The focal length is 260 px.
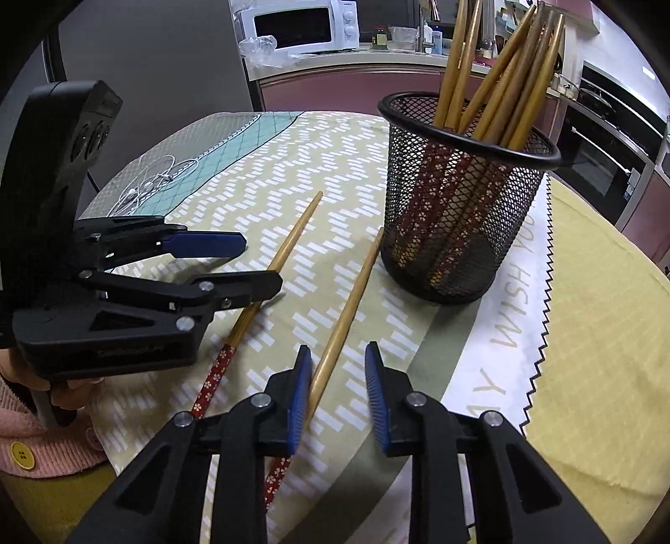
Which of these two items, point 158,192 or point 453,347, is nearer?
point 453,347

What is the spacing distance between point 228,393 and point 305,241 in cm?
11.4

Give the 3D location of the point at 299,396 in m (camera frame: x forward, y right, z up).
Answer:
(0.086, -0.013, -0.038)

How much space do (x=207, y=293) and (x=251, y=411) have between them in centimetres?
5.6

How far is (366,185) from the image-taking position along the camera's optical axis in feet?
0.710

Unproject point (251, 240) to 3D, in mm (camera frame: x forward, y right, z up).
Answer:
(189, -66, 38)

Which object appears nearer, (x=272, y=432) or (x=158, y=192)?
(x=272, y=432)

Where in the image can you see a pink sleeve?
(38, 444)

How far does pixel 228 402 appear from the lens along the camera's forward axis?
120 millimetres

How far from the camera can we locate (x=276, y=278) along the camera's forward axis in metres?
0.143

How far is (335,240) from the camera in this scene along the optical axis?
0.590 ft

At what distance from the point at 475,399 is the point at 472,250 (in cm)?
7.4

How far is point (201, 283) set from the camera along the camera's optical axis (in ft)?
0.338

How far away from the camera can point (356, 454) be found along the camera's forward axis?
0.102 meters

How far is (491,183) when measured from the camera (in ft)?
0.254

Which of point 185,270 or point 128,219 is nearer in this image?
point 128,219

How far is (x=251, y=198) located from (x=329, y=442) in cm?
21.1

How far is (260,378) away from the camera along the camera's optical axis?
0.418 ft

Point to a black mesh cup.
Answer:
[461, 200]
